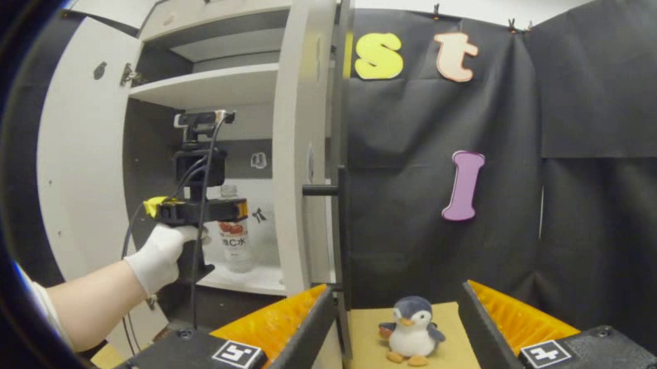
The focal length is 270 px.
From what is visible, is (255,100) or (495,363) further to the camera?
(255,100)

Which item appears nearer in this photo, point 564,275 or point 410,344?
point 410,344

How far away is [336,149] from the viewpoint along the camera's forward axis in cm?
41.0

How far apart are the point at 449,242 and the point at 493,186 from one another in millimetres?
315

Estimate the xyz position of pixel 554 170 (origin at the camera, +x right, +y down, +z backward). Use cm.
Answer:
(89.7, -6.7, -77.8)

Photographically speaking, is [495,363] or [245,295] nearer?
[495,363]

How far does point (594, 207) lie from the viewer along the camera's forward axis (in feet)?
1.880

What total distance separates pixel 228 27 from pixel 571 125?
46.12 inches

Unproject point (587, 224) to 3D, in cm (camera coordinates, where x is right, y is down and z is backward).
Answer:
(92.4, 17.7, -60.1)

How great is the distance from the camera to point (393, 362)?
22.60 inches

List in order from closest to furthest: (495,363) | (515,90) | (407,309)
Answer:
(495,363) < (407,309) < (515,90)

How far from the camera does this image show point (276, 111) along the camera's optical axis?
0.587ft

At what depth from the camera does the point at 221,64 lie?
0.691 metres

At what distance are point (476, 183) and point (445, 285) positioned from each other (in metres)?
0.503

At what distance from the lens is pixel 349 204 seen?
95.8 centimetres

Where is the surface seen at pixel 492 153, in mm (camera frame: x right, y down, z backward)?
(642, -145, -891)

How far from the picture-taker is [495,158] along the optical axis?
889 millimetres

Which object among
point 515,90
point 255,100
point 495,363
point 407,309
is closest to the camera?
point 495,363

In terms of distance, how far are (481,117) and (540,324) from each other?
3.377 ft

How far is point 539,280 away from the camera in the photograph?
0.837 meters

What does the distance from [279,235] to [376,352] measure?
27.75 inches

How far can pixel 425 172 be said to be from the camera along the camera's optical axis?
3.056 feet

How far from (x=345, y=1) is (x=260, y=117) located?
15.42 inches
